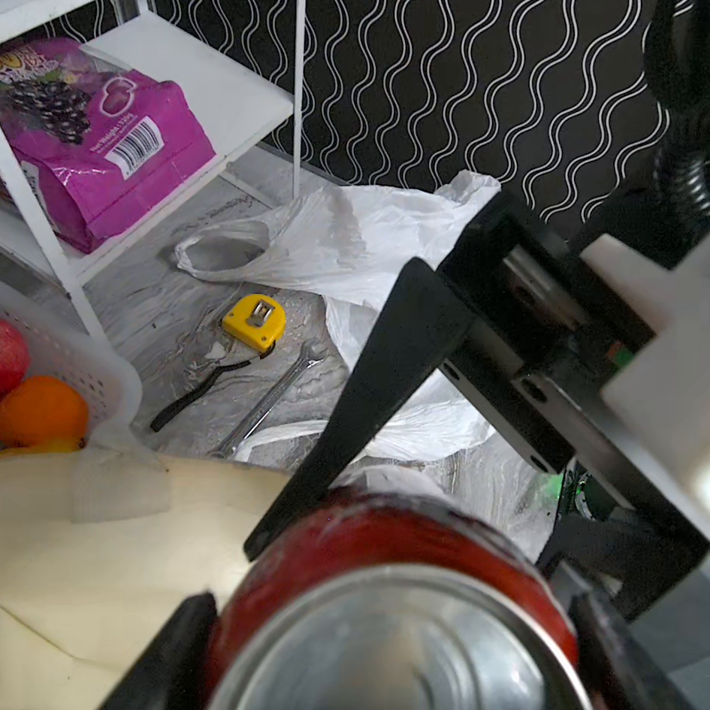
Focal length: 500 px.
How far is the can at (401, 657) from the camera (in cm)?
7.6
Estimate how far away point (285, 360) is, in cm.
55.6
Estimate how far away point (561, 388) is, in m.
0.11
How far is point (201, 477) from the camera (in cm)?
21.8
